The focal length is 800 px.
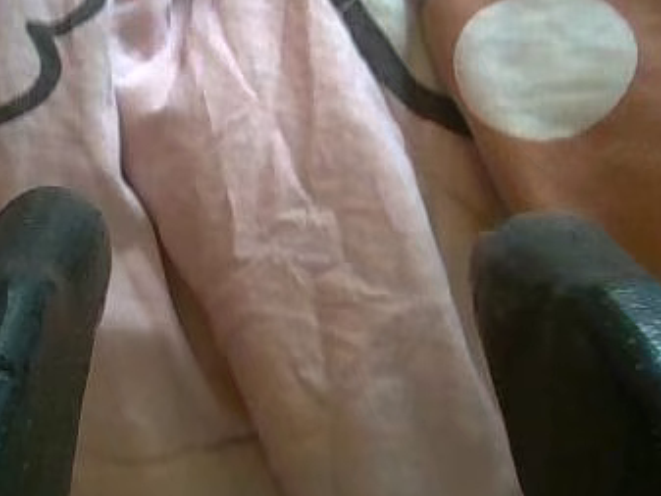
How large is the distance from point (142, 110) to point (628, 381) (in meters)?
0.147

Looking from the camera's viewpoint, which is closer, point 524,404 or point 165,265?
point 524,404

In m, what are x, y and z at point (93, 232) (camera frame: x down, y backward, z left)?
(-0.002, -0.098, 0.030)

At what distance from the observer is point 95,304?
100 millimetres

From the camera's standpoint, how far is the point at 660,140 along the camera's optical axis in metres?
0.186

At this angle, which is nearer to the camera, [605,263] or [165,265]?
[605,263]

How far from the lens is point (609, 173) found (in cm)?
18.7

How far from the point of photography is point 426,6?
215 mm

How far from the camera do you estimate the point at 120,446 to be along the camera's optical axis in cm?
19.1

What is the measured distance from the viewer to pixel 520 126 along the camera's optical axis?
193 mm

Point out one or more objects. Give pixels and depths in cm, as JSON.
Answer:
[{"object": "blanket", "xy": [248, 122], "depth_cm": 19.3}]

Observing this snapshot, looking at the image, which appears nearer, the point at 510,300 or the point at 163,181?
the point at 510,300

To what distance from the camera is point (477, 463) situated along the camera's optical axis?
0.192 m

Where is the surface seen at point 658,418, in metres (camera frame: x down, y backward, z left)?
(0.013, -0.066, -0.025)

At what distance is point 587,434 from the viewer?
0.077 metres

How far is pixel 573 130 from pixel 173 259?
99 millimetres

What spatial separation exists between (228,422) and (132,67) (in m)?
0.091
